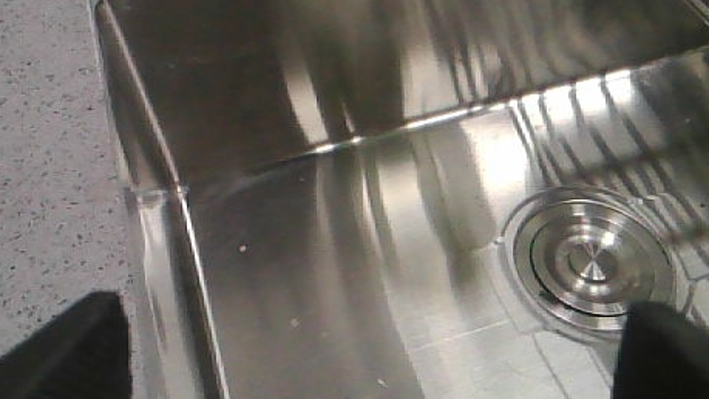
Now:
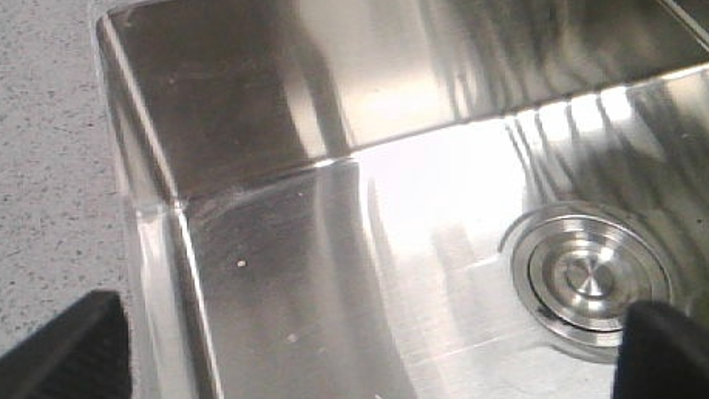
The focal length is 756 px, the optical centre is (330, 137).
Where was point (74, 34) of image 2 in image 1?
[73, 18]
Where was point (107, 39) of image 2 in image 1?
[106, 22]
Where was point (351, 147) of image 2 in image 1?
[352, 132]
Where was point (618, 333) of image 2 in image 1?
[620, 319]
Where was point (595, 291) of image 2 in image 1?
[597, 276]
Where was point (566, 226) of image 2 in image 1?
[568, 211]
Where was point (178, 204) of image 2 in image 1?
[179, 189]
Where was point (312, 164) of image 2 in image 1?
[313, 149]
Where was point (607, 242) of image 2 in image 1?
[610, 226]
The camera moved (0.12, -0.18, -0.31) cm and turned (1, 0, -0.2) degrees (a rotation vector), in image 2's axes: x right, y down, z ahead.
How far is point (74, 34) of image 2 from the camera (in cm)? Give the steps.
In image 1: (73, 18)
Lens distortion: small
Corrected for the turn = (73, 18) rotated by (-1, 0, 0.2) degrees = (74, 31)
Disparity in y = 31 - 34 = -3 px, too small to triangulate
Depth by eye ~ 43.8 cm
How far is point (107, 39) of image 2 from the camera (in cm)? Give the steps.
In image 1: (106, 22)
Lens distortion: small
Corrected for the turn = (106, 22) rotated by (-1, 0, 0.2) degrees = (107, 35)
Disparity in y = 35 - 39 = -4 px, too small to triangulate
Depth by eye ~ 44.4 cm
